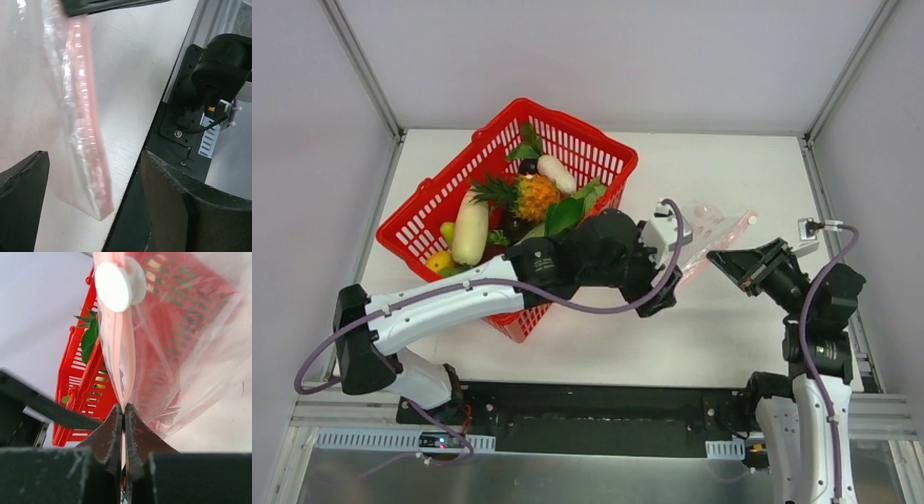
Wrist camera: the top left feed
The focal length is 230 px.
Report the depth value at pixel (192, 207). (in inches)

2.9

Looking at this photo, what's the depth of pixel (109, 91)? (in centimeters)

41.4

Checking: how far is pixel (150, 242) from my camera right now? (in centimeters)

39.5

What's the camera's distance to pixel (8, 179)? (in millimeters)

88

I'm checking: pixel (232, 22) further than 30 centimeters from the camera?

Yes.

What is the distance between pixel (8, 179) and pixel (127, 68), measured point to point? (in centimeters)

36.9

